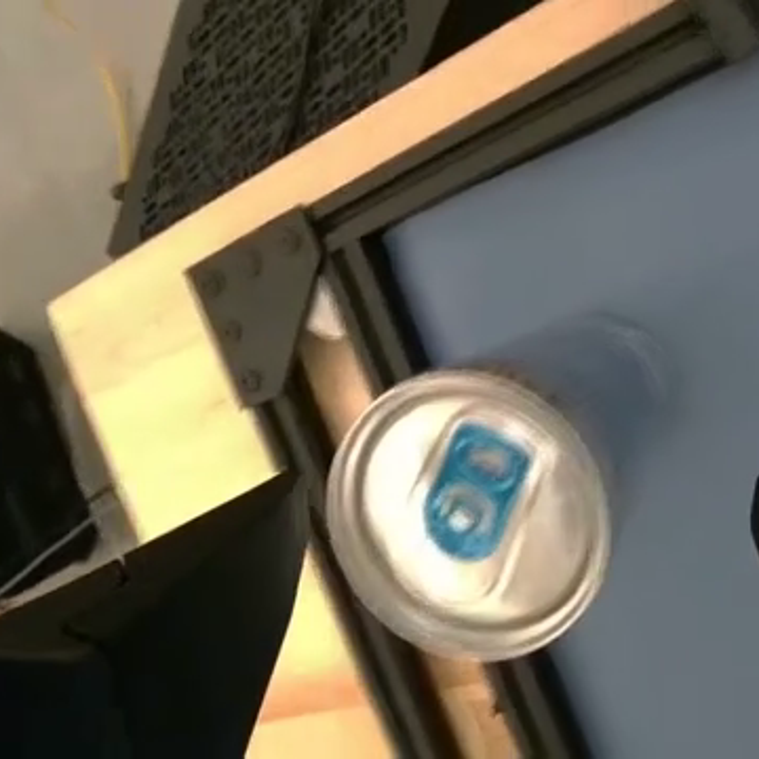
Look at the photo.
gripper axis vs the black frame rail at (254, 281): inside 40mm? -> No.
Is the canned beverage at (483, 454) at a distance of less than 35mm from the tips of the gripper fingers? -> Yes.
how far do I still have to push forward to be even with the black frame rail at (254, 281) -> 0.170m.
